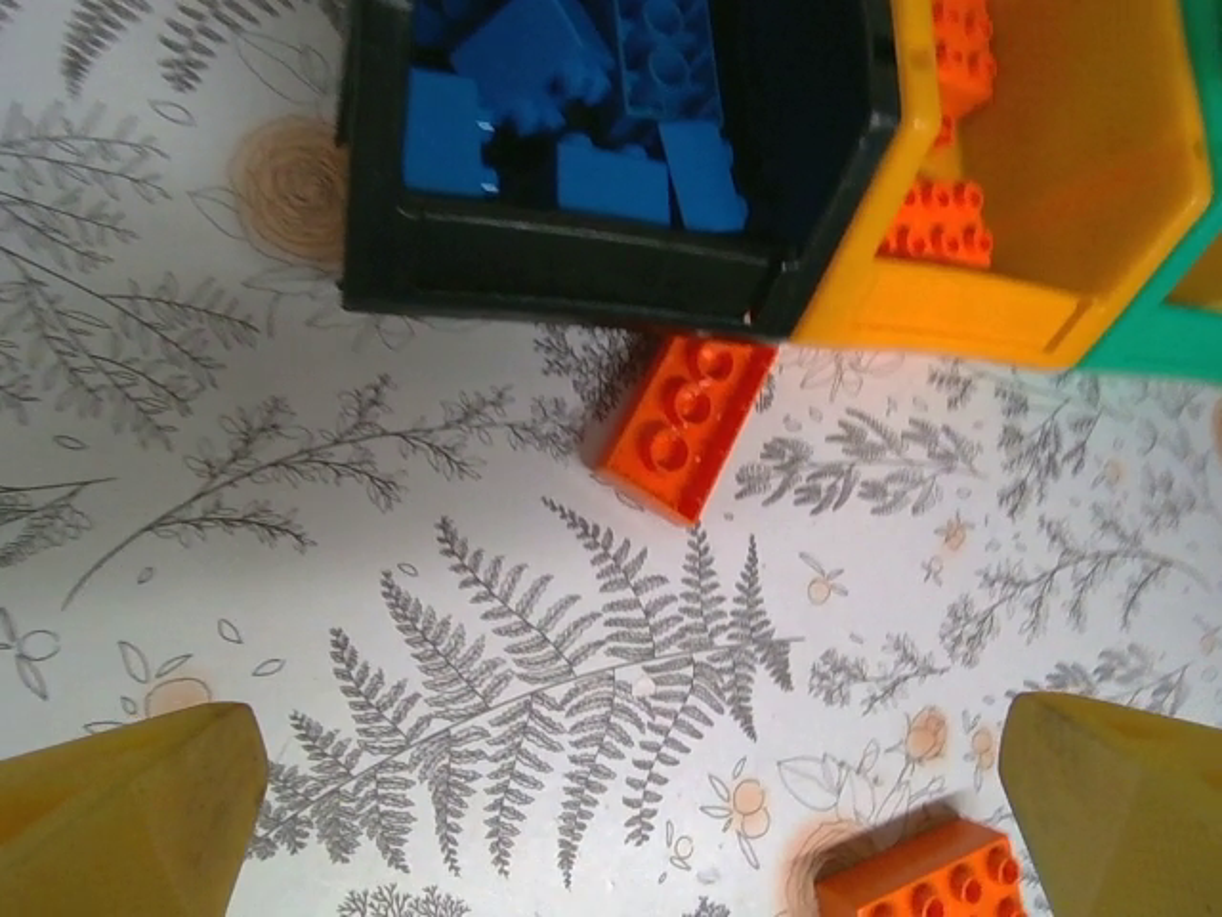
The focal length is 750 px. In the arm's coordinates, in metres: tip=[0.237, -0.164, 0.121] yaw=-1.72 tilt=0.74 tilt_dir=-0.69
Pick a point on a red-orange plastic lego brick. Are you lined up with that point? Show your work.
Red-orange plastic lego brick: pixel (957, 870)
Spot straight below the gripper: (451, 659)
Gap right in the picture ≈ 0.154 m
Gap up in the picture ≈ -0.071 m
Picture right, in the arm's axes = (cos(yaw), sin(yaw)) = (cos(-1.72), sin(-1.72)) = (-0.149, -0.989)
Picture up, in the arm's axes = (-sin(yaw), cos(yaw)) = (0.989, -0.149)
Move = gap right × picture right + gap up × picture up = 0.154 × (-0.149, -0.989) + (-0.071) × (0.989, -0.149) = (-0.093, -0.142) m
New position = tip + move = (0.237, -0.164) + (-0.093, -0.142) = (0.144, -0.306) m
Length of the move = √((-0.093)² + (-0.142)²) = 0.170 m
Lined up (within 0.02 m)? 0.170 ≥ 0.02, so no
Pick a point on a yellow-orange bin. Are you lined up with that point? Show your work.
Yellow-orange bin: pixel (1083, 151)
Spot straight below the gripper: (451, 659)
Gap right in the picture ≈ 0.197 m
Gap up in the picture ≈ 0.160 m
Picture right, in the arm's axes = (cos(yaw), sin(yaw)) = (cos(-1.72), sin(-1.72)) = (-0.149, -0.989)
Picture up, in the arm's axes = (-sin(yaw), cos(yaw)) = (0.989, -0.149)
Move = gap right × picture right + gap up × picture up = 0.197 × (-0.149, -0.989) + 0.160 × (0.989, -0.149) = (0.129, -0.219) m
New position = tip + move = (0.237, -0.164) + (0.129, -0.219) = (0.366, -0.383) m
Length of the move = √(0.129² + (-0.219)²) = 0.254 m
Lined up (within 0.02 m)? 0.254 ≥ 0.02, so no
